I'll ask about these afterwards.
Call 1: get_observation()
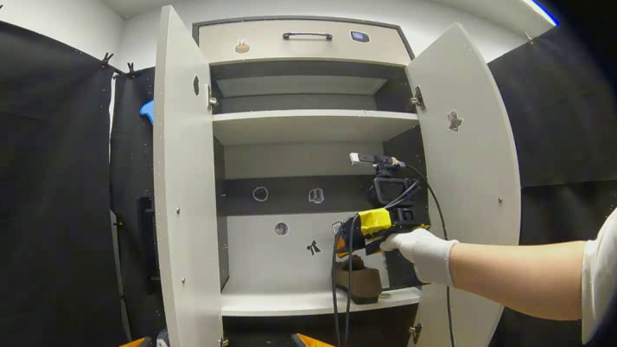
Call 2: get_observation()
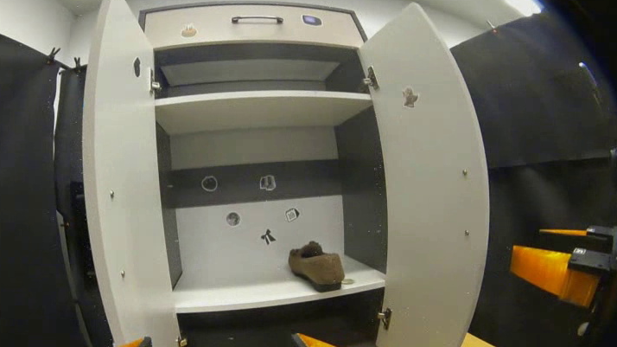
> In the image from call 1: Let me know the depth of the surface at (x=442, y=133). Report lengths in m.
Approximately 0.541 m
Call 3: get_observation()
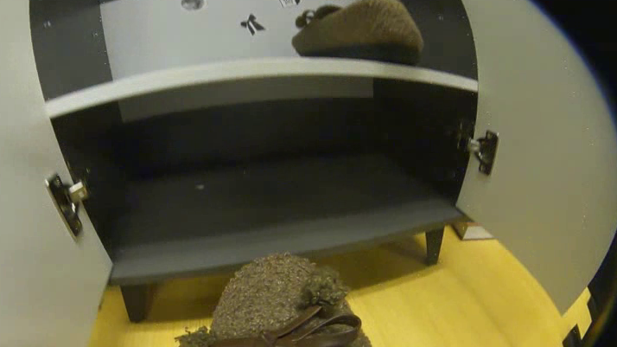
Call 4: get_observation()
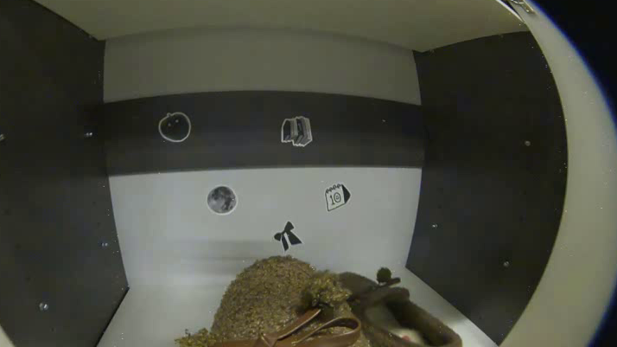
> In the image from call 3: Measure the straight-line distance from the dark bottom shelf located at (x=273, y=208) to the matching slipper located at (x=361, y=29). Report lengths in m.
Approximately 0.258 m
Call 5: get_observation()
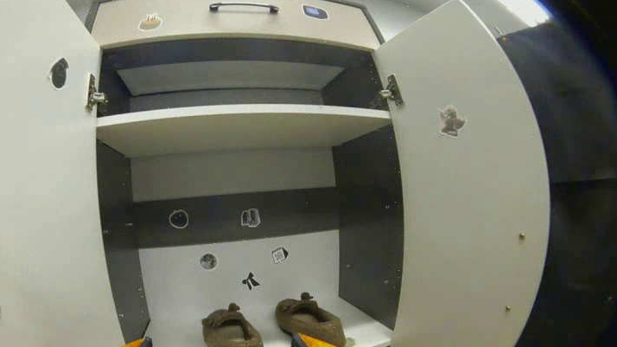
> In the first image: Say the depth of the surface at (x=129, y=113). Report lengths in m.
Approximately 1.069 m
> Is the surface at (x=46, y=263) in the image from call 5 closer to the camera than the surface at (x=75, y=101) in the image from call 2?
Yep
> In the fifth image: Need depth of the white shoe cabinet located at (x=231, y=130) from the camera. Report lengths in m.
Approximately 0.461 m
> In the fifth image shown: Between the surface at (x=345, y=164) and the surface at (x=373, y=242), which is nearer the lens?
The surface at (x=373, y=242)
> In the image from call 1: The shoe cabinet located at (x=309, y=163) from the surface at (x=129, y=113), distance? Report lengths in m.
Approximately 0.896 m
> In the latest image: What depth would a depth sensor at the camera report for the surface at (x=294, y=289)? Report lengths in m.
Approximately 0.614 m
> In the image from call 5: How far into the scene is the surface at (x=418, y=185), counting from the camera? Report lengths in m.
Approximately 0.435 m
